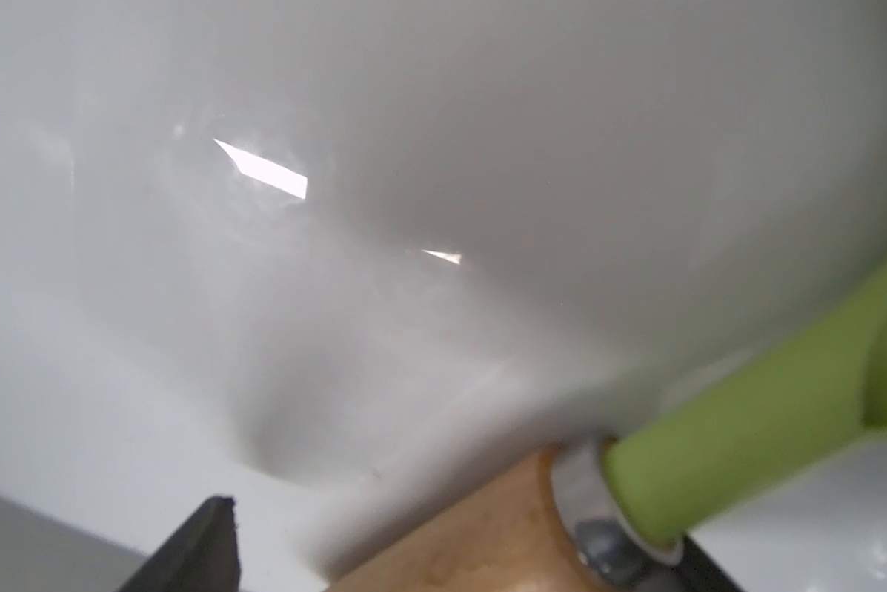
How far is the wooden handle laterally from where the fingertips are? 0.008 m to the right
How far does the wooden handle lie from the point of view of this shot? 0.076 m
